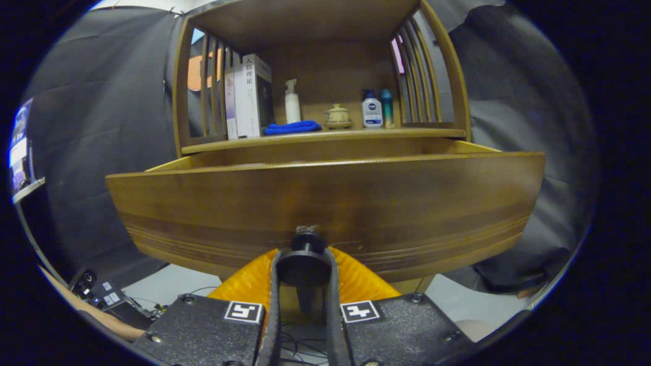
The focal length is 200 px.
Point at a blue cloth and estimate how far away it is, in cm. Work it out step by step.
Pixel: (305, 126)
Opposite edges: (265, 129), (320, 125)
Span in the image = sqrt((320 - 265)^2 + (129 - 125)^2) = 55 px
Real span: about 14.2 cm
Distance = focal length * real span / span in the image = 200 * 14.2 / 55 = 51.6 cm
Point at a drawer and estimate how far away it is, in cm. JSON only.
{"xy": [414, 201], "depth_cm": 13.1}
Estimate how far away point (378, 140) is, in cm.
30.6
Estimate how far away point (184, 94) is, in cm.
32.6
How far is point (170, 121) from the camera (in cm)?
98.3
